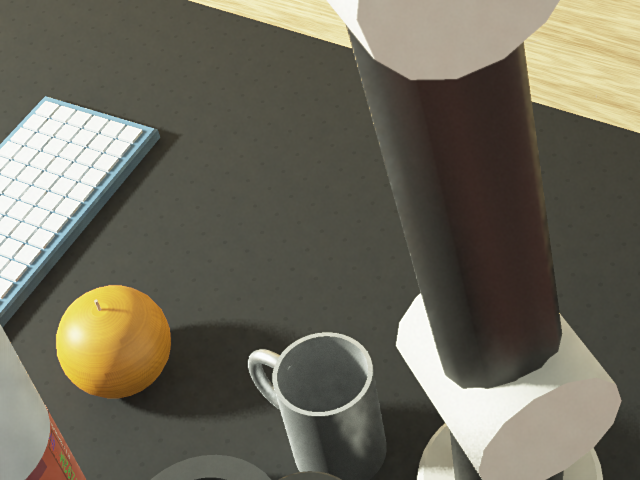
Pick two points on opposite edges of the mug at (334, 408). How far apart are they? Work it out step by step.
True span: about 6.4 cm
Edge pixels: (284, 423), (377, 396)
Span in pixels = sqrt((377 - 284)^2 + (423 - 396)^2) = 97 px
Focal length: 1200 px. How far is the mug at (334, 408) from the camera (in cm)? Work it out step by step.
Distance from the camera = focal length * true span / span in pixels = 1200 * 6.4 / 97 = 79.2 cm
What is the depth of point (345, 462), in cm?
80.3
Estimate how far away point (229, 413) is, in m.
0.884
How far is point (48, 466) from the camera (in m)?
0.703
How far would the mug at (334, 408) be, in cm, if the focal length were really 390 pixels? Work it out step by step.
Distance from the camera = focal length * true span / span in pixels = 390 * 6.4 / 97 = 25.7 cm
